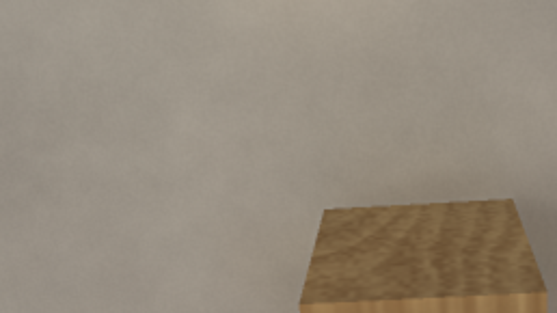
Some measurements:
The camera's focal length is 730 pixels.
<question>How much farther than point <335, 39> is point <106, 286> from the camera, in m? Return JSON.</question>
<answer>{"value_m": 0.029}</answer>
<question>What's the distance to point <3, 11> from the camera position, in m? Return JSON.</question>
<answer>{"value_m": 0.170}</answer>
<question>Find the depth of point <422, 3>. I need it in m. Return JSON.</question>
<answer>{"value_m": 0.154}</answer>
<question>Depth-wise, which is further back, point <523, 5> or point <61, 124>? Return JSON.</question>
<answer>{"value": "point <61, 124>"}</answer>
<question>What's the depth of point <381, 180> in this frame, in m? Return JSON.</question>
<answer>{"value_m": 0.168}</answer>
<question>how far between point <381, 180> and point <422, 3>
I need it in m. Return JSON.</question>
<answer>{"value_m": 0.041}</answer>
